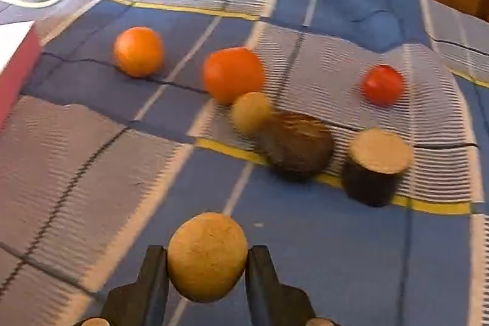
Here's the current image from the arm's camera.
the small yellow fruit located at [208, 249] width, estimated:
0.9in
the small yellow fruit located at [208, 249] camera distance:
4.3in
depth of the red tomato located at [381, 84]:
9.0in
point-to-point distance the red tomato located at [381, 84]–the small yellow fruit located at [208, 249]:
7.3in
